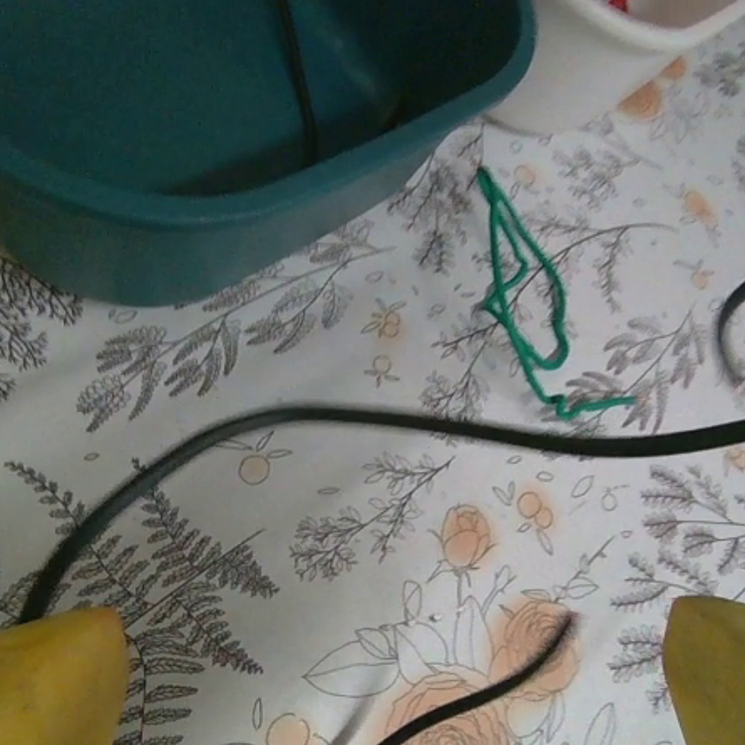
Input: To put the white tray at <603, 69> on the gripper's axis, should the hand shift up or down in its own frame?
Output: Up
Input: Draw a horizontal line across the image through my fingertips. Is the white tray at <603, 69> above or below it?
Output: Above
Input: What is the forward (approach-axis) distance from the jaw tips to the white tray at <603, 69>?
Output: About 17.6cm
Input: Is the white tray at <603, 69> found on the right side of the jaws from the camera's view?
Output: Yes
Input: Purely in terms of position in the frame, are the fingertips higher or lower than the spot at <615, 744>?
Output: Higher
